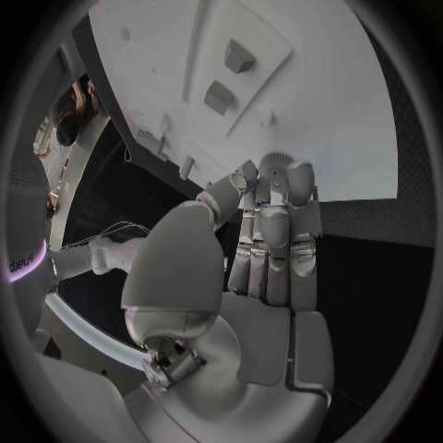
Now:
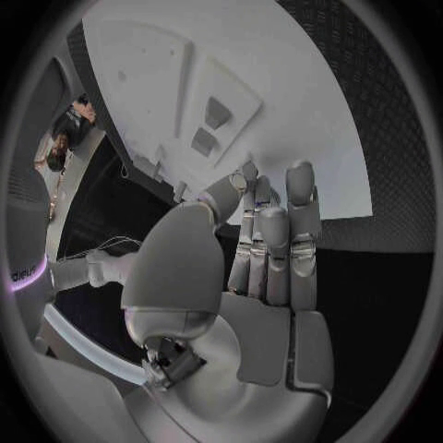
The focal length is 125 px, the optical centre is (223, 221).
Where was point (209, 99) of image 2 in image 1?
[230, 41]
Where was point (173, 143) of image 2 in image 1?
[181, 109]
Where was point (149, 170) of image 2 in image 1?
[153, 147]
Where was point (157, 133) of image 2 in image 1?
[162, 98]
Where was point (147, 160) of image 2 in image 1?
[150, 134]
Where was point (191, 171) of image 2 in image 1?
[200, 142]
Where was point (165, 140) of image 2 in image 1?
[171, 106]
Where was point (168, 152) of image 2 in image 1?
[174, 122]
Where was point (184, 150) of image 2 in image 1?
[192, 117]
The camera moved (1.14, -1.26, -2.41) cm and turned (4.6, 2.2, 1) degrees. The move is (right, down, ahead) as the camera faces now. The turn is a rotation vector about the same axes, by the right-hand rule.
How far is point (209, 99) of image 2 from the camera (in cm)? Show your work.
Match in image 1: (230, 41)
Lens distortion: too large to triangulate
Depth ≈ 8.3 cm
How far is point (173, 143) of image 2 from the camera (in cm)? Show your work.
Match in image 1: (181, 109)
Lens distortion: too large to triangulate
Depth ≈ 16.5 cm
